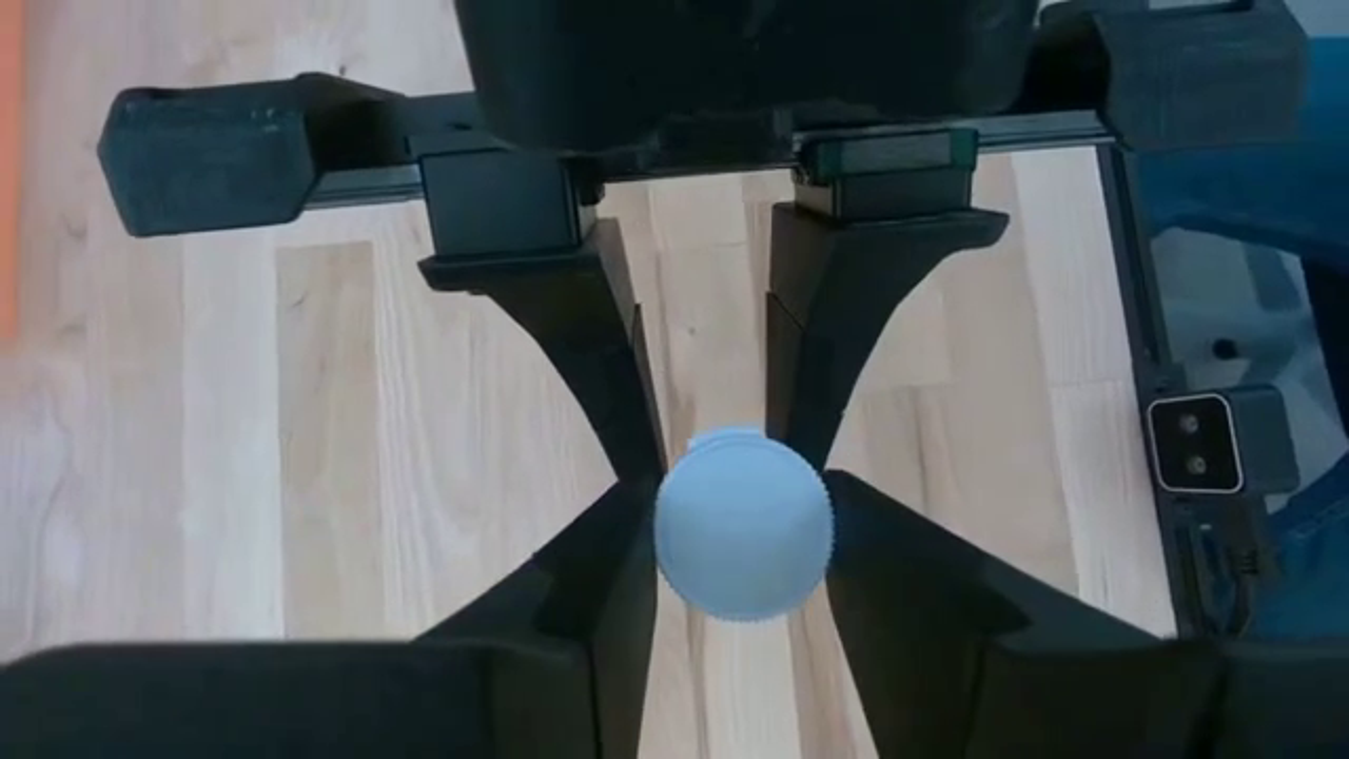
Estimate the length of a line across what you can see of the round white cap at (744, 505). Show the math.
Actual span ≈ 2.7 cm
Endpoints: (744, 429), (744, 620)
Span in pixels = 620 − 429 = 191 px
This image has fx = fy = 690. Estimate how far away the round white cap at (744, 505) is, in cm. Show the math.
Depth = focal length × actual span ÷ span in pixels = 690 × 2.7 ÷ 191 = 9.8 cm
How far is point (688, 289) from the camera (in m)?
0.34
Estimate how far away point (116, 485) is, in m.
0.32
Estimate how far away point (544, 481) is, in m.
0.32
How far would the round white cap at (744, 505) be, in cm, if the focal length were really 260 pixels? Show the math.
Depth = focal length × actual span ÷ span in pixels = 260 × 2.7 ÷ 191 = 3.7 cm
